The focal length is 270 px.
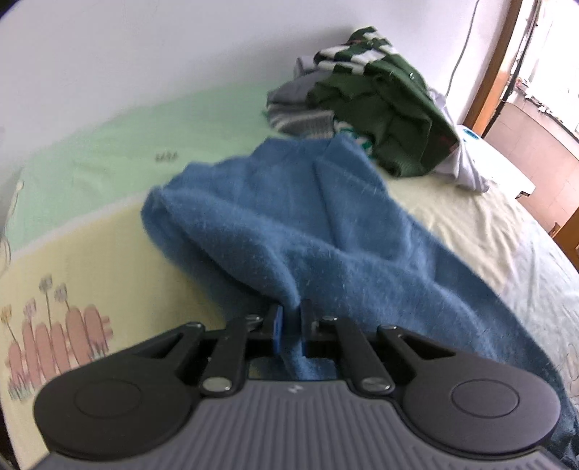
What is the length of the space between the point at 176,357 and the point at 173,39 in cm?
44.4

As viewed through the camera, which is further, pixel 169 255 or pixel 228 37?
pixel 228 37

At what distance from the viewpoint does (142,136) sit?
30.9cm

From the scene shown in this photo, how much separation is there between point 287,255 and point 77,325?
0.560ft

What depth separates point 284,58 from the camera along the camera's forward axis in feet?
1.425

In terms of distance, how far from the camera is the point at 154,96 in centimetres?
35.0

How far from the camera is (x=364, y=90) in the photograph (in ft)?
1.128

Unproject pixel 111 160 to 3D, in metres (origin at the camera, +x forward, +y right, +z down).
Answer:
(0.268, -0.236, -0.103)

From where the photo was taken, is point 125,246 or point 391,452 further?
point 125,246

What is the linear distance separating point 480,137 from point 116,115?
4.432 feet

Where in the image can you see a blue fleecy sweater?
(290, 231)

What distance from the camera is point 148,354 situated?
69 mm

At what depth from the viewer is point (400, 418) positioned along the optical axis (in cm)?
4.8

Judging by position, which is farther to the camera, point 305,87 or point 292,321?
point 305,87

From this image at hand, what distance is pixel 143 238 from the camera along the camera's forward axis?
20.8 centimetres

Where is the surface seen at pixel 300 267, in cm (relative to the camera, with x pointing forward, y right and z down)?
(16.4, 0.1, 1.6)

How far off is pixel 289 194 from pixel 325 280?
128 millimetres

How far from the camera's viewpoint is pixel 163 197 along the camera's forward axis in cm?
20.0

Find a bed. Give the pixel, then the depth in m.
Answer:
[91,260], 0.181 m
